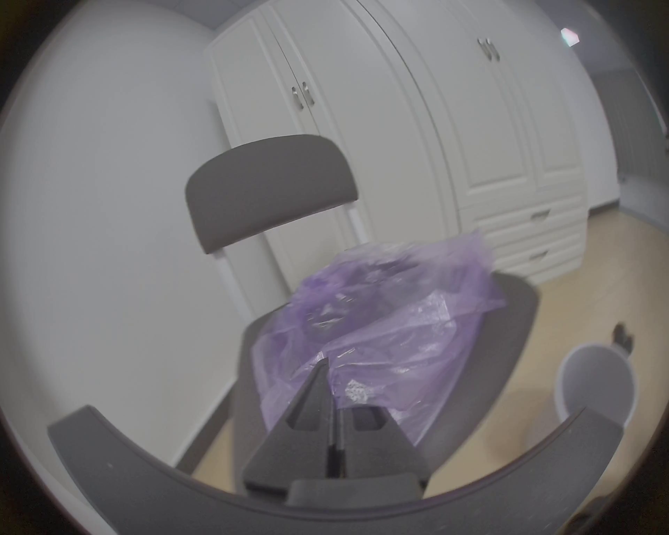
How far off is pixel x=306, y=219 from whoever took this picture?
It's roughly 729 mm from the lens.
Between pixel x=223, y=335 and pixel x=462, y=133, what's closest to the camera?
Pixel x=462, y=133 is the nearer one.
I'm trying to tell which is farther from the camera, pixel x=288, y=192 or pixel x=186, y=354.
Pixel x=186, y=354, I'd say.
how about pixel x=476, y=184, is it farther than 1000 mm from the camera
Yes or no?
No
